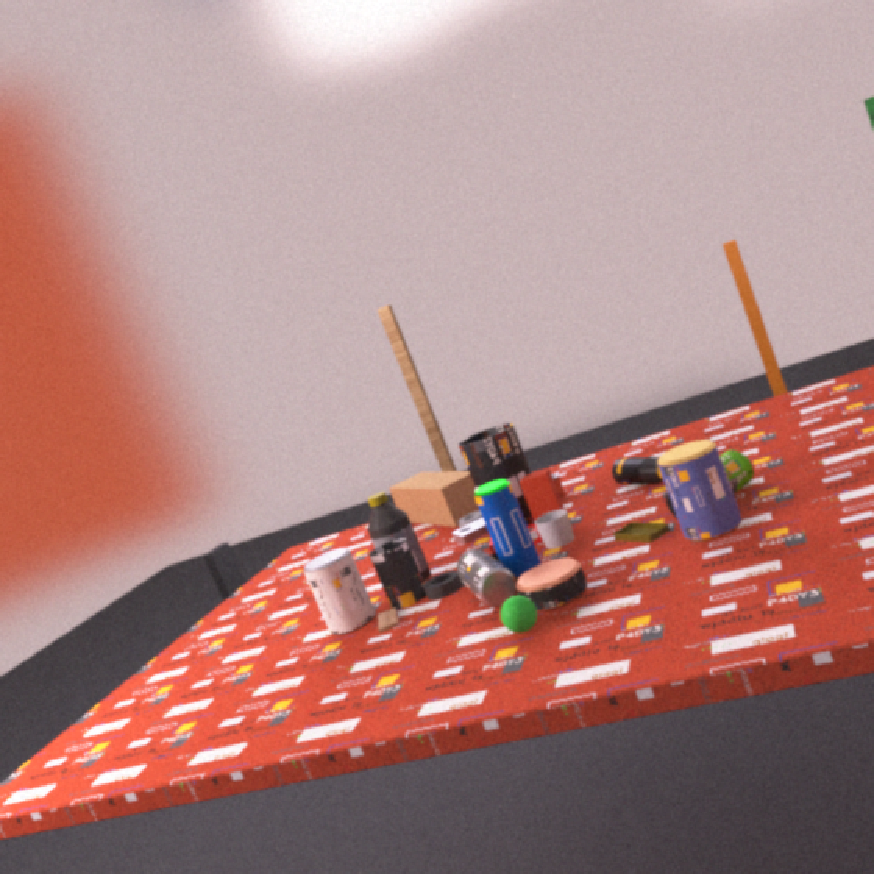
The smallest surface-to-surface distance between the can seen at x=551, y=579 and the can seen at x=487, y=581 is 1.4 cm.
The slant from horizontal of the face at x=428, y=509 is 90°.
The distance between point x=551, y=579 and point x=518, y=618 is 7.7 cm.
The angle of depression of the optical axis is 7°.
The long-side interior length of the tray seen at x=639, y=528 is 7.3 cm.
